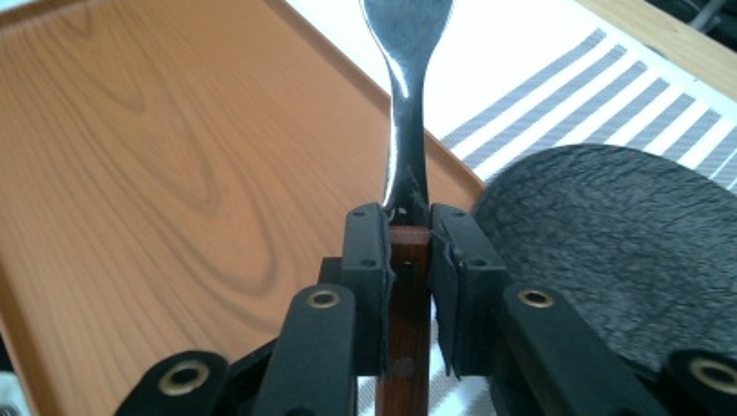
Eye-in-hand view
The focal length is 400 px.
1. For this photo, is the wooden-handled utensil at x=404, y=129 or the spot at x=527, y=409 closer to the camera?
The nearer one is the spot at x=527, y=409.
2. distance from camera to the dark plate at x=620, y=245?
Looks like 0.244 meters.
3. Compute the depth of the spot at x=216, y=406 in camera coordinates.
Close to 0.051 meters.
